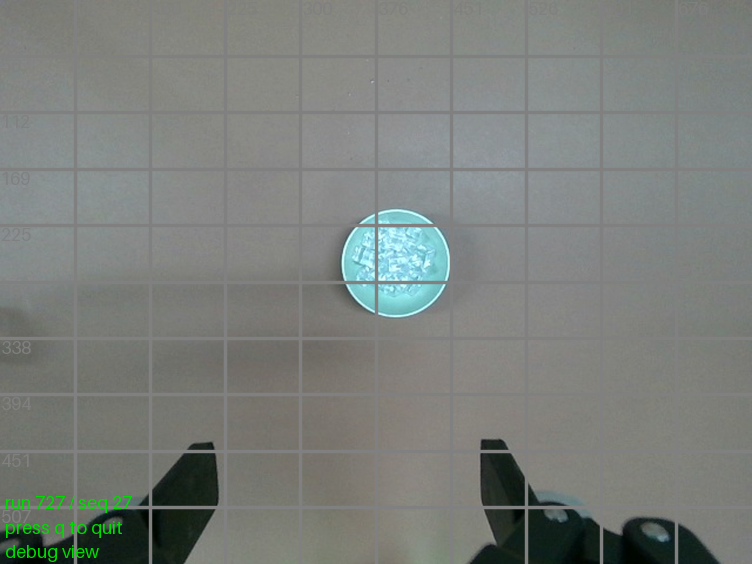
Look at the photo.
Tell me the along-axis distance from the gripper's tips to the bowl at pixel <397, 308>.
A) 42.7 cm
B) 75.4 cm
A) 42.7 cm
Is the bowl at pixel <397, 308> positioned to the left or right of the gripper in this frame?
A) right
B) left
A) right
